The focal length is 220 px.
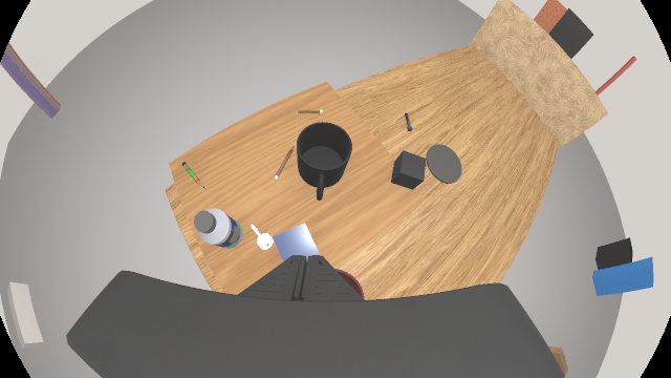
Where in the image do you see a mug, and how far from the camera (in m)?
[323, 153], 0.436 m

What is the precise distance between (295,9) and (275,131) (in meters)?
2.090

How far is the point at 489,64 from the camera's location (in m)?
0.703

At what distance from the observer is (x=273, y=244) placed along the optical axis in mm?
370

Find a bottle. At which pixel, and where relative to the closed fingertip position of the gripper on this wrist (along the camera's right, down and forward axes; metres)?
(218, 228), offset (-0.150, 0.019, 0.174)

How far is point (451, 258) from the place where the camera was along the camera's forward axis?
40.0cm

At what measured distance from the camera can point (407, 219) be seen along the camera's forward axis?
0.416m

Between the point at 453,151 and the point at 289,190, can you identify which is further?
the point at 453,151

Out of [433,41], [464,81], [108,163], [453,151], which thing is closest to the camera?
[453,151]

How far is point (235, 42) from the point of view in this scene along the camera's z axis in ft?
4.689

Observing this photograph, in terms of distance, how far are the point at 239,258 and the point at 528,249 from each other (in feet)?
5.831

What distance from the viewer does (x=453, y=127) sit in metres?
0.519

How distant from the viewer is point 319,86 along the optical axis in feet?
1.649

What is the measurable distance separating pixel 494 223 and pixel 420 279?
0.248 metres

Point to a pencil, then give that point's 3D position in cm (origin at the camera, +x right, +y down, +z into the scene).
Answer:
(283, 164), at (-9.9, -4.7, 41.5)

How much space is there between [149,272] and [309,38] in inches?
76.92

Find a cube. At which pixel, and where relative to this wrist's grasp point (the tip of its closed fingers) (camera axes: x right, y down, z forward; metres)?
(296, 243), offset (-0.045, 0.045, 0.218)

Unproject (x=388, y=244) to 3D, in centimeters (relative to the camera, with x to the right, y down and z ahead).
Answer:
(9.8, 10.2, 39.6)

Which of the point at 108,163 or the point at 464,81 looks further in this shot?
the point at 108,163

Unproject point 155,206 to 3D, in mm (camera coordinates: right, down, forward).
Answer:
(-985, 95, 942)

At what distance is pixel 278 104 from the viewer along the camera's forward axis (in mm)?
470

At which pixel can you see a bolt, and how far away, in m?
[311,111], 0.461 m

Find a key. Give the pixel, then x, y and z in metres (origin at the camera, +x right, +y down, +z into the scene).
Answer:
(263, 238), at (-0.125, 0.087, 0.368)
